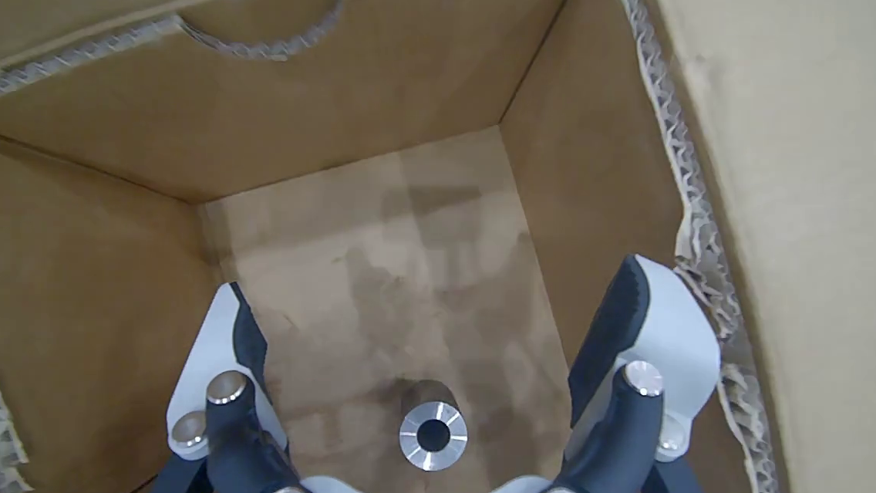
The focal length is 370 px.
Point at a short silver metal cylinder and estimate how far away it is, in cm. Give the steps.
Pixel: (432, 430)
Edge pixels: (400, 425), (466, 425)
Apparent size = 466 - 400 = 66 px
Real size: about 3.5 cm
Distance = focal length * real size / apparent size = 370 * 3.5 / 66 = 19.6 cm
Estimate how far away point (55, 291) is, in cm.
13.9
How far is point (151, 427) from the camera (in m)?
0.17
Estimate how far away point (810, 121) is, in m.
0.10
